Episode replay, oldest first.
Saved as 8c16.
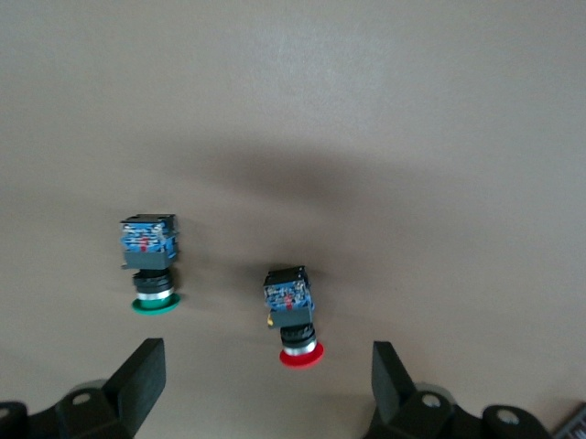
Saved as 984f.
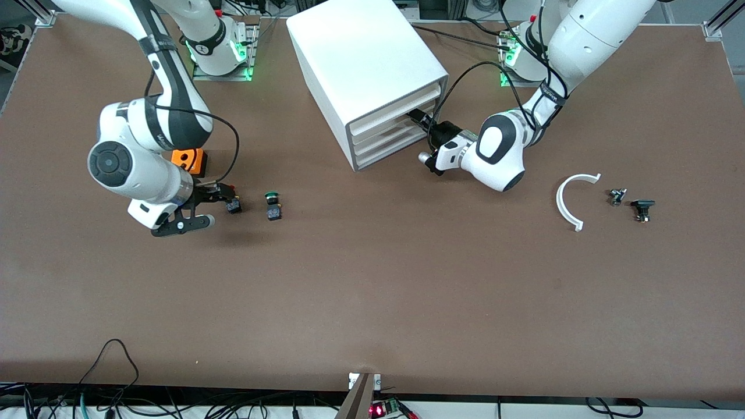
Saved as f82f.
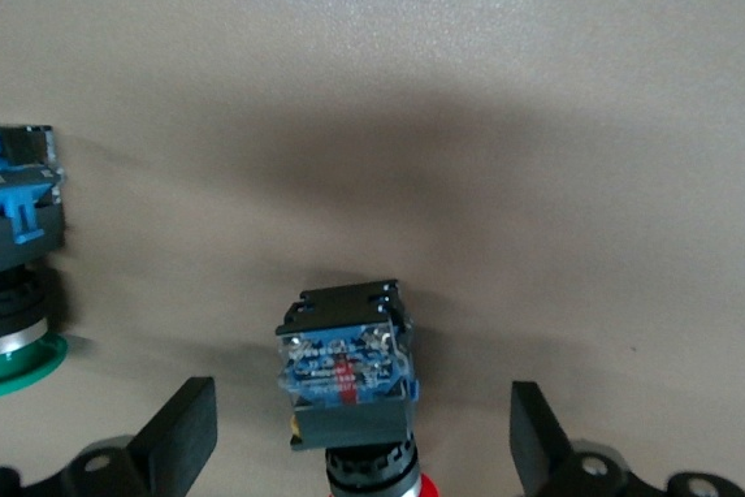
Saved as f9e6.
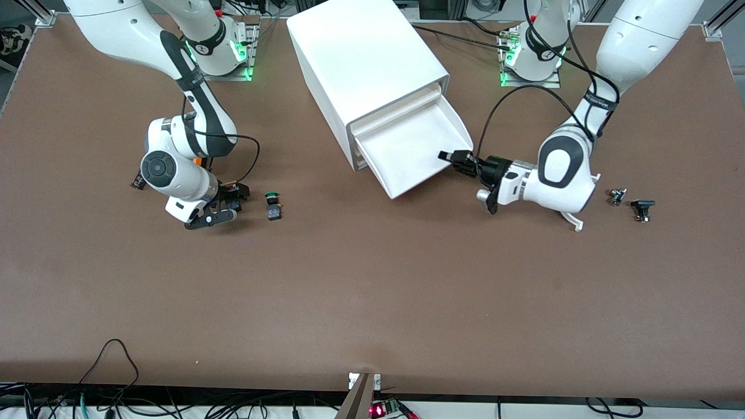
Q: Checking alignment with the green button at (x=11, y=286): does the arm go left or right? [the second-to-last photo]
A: Left
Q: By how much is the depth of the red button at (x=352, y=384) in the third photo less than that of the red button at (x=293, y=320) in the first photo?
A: 5.7 inches
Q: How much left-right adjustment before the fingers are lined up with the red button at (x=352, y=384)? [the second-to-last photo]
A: 0.1 inches to the left
